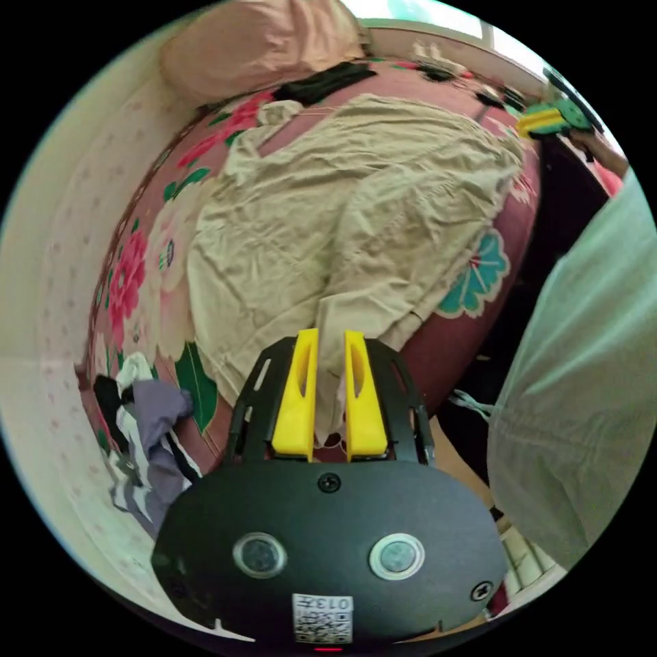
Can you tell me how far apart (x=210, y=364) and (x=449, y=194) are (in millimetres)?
490

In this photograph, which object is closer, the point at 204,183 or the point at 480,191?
the point at 480,191

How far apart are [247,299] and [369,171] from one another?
0.318 metres

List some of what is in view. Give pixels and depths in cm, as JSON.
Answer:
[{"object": "bed", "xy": [472, 287], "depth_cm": 24.8}]

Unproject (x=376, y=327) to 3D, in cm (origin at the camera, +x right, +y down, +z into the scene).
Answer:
(5.2, -0.8, 23.2)

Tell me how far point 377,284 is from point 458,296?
5.16 inches

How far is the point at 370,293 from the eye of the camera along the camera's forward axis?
241 mm

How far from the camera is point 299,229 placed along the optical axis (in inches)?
12.06

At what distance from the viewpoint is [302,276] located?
0.961 ft

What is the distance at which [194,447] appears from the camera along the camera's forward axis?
36.0 centimetres

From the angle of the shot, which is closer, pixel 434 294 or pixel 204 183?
pixel 434 294

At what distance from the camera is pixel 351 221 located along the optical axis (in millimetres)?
258

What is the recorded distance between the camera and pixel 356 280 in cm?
25.2

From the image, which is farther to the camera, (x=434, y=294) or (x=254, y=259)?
(x=254, y=259)

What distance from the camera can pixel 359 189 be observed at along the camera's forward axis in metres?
0.262

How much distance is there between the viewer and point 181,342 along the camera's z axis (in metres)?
0.385

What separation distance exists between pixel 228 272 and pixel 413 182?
0.369 meters

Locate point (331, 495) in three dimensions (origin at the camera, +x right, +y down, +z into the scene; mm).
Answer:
(0, 44, 42)
